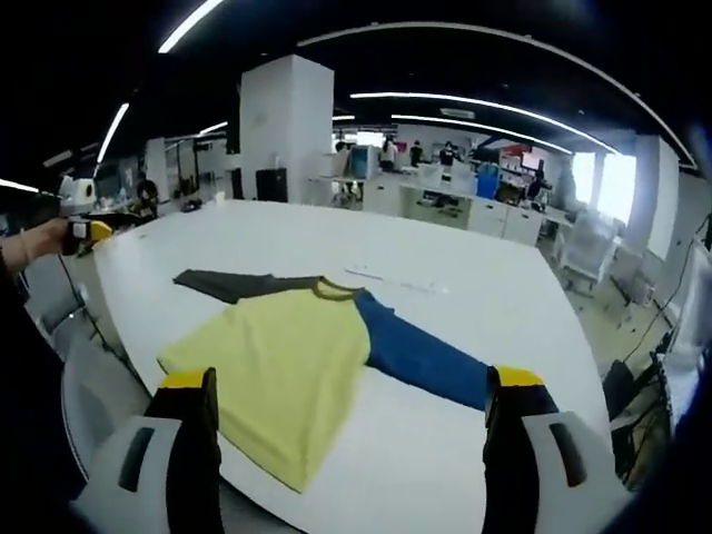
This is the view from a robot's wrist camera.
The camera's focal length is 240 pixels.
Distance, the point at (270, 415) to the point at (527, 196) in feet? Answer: 9 ft
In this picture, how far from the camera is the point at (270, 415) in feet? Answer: 1 ft
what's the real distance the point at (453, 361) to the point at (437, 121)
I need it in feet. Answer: 23 ft
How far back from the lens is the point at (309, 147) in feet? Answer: 10 ft
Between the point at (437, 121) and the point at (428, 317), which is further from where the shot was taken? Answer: the point at (437, 121)
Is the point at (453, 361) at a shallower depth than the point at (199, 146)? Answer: yep
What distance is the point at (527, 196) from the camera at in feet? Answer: 6 ft
